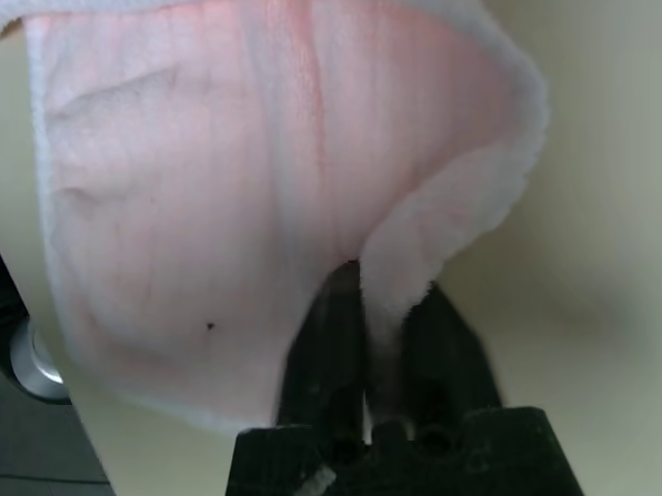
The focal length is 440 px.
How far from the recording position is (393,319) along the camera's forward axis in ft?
0.332

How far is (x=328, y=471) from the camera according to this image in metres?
0.062

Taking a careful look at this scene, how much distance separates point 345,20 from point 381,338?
89 millimetres

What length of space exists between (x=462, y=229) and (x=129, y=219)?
11.1cm

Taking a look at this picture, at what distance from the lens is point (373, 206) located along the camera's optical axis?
12.5 centimetres

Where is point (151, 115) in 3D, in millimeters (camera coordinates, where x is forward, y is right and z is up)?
(145, -60, 44)

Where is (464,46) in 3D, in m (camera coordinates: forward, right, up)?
(0.118, 0.036, 0.055)

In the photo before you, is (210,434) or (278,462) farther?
(210,434)

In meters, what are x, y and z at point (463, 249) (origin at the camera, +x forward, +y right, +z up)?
(0.132, 0.040, 0.000)

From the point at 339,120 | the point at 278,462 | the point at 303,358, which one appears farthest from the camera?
the point at 339,120

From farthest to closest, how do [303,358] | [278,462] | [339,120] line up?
[339,120] > [303,358] > [278,462]

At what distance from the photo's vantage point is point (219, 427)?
0.147 m

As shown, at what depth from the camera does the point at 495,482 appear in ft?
0.191

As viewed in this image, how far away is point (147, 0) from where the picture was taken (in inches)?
5.64

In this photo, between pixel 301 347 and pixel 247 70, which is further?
pixel 247 70

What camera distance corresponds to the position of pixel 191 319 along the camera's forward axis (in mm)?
145

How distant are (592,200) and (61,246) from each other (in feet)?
0.582

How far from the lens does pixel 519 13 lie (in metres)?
0.125

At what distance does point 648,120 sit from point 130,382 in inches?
7.22

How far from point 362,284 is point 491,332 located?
0.159 feet

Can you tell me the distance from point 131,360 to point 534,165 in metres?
0.147

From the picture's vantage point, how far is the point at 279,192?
0.440 feet

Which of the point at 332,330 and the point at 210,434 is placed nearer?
the point at 332,330
